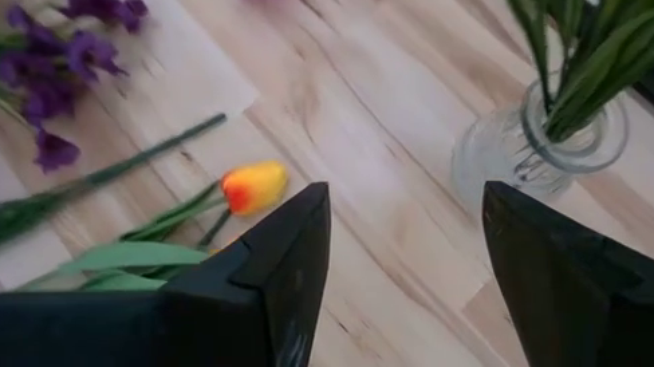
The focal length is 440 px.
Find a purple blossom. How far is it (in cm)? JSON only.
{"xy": [58, 154], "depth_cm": 32.1}
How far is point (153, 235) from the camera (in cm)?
29.7
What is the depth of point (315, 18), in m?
0.365
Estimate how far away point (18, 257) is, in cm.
29.8
